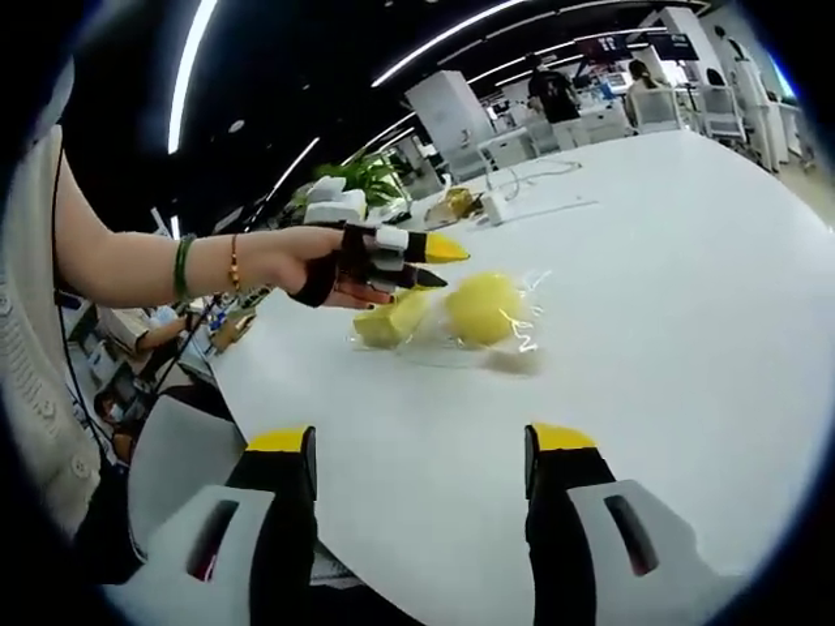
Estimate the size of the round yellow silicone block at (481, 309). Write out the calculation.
True span ~ 7.6 cm
Endpoints: (451, 325), (518, 292)
Span in the image = sqrt((518 - 451)**2 + (325 - 292)**2) = 75 px
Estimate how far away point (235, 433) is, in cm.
39.8
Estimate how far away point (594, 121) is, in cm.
189.2
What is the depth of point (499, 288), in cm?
26.3
